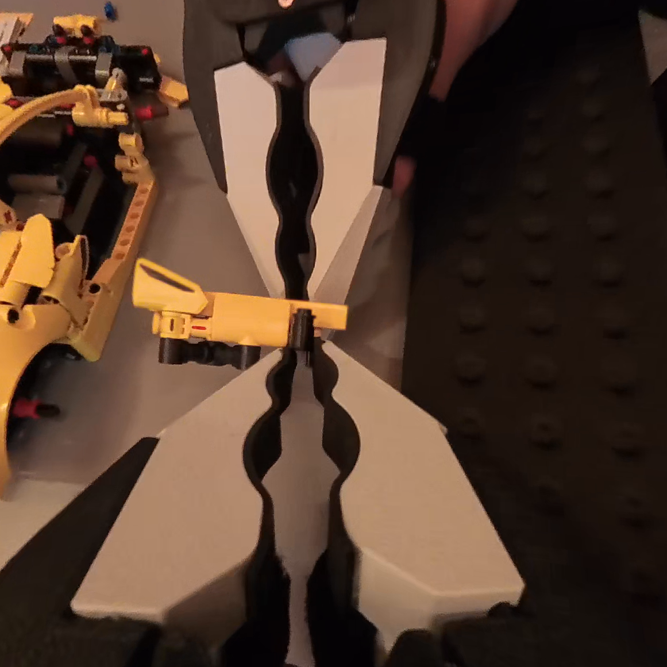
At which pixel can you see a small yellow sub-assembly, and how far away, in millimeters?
(235, 315), 145 millimeters

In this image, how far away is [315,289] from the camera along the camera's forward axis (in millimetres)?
174

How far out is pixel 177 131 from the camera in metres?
0.27

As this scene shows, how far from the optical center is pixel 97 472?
0.17 meters

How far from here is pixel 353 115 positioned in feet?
0.52

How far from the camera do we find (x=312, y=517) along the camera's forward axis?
0.535ft

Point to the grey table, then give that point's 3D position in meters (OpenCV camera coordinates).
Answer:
(91, 437), at (-0.100, 0.044, 0.180)

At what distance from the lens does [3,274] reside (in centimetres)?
16.2

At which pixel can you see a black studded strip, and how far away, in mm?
(534, 317), 177 mm

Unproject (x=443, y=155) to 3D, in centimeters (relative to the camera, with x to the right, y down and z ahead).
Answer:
(4.9, -7.9, 23.1)

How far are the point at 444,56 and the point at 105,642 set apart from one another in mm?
202

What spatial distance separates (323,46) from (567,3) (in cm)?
15.1

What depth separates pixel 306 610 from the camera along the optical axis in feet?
0.48

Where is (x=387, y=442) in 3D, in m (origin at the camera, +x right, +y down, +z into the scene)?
(0.011, 0.023, 0.093)

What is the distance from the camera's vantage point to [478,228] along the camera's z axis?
20.3cm
